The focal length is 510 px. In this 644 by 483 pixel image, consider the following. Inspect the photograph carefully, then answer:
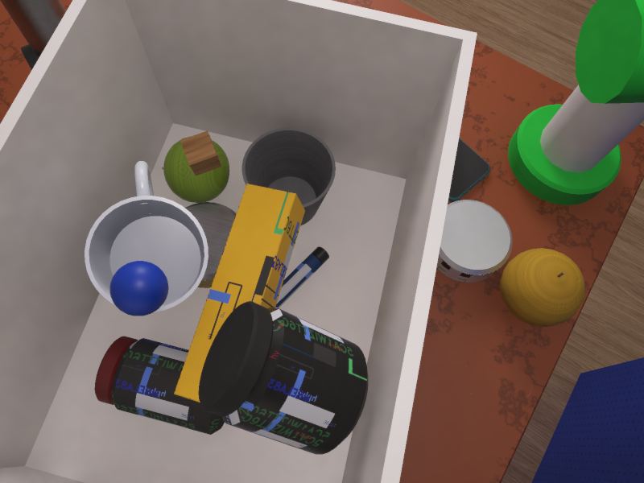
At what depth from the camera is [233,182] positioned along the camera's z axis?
0.572 m

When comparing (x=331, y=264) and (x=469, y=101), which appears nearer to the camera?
(x=331, y=264)

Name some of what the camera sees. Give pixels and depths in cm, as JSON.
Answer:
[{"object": "block", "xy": [200, 153], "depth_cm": 46.4}, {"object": "jar", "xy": [284, 379], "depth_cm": 31.8}, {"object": "cup", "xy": [291, 166], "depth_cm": 55.9}, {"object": "mug", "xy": [147, 241], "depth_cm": 48.1}]

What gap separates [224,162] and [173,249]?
0.103 meters

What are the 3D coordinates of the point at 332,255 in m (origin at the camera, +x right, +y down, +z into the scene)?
(0.012, 0.015, 0.545)

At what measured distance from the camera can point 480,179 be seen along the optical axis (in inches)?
22.94

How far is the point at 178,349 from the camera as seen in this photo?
0.455 meters

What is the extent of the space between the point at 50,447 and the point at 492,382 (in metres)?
0.423

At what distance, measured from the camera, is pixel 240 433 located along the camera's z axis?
0.475 meters

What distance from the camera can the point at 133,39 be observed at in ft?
1.513

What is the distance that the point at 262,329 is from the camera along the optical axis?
32.4 centimetres

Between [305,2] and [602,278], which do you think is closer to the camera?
[305,2]

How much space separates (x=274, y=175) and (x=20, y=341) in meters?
0.289

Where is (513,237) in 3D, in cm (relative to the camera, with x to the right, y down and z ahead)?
(21.4, -0.4, 56.5)

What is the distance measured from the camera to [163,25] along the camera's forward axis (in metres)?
0.449

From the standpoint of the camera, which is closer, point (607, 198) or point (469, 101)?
point (607, 198)

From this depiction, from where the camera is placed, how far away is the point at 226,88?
510mm

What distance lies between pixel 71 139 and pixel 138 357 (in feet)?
0.617
